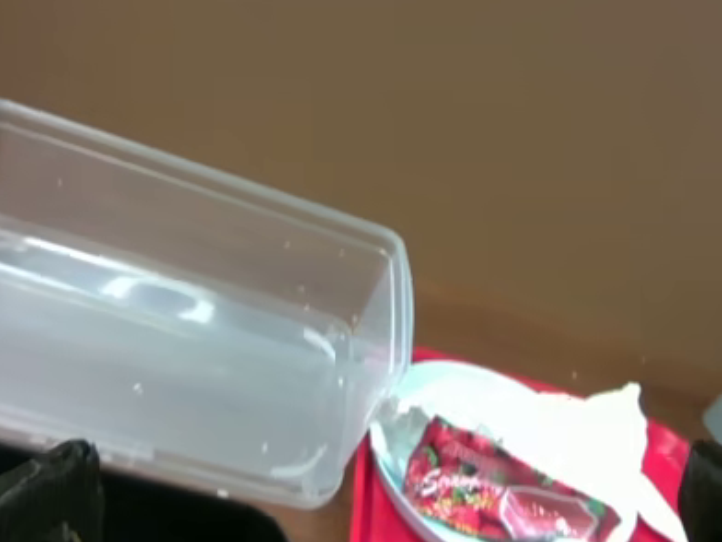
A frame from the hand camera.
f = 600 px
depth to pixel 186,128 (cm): 59.2
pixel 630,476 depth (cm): 39.6
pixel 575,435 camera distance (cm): 41.0
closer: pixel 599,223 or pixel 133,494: pixel 133,494
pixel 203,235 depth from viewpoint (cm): 45.6
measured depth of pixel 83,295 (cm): 27.9
